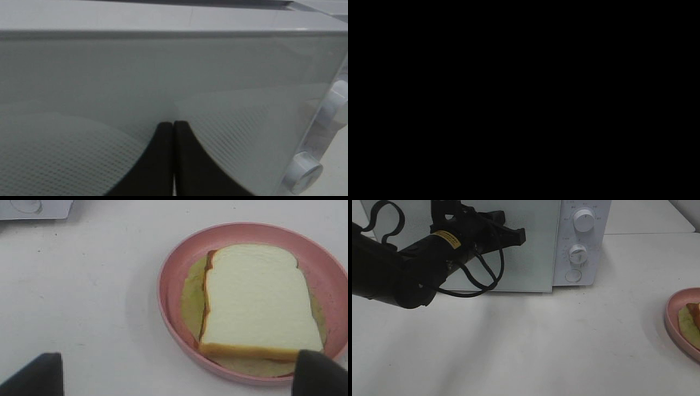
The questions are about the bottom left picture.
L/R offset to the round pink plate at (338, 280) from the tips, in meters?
right by 0.182 m
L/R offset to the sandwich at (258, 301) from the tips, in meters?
right by 0.083 m
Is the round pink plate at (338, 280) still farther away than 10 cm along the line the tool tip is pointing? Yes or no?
yes
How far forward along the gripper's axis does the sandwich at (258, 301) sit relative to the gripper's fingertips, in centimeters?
about 24.8 cm
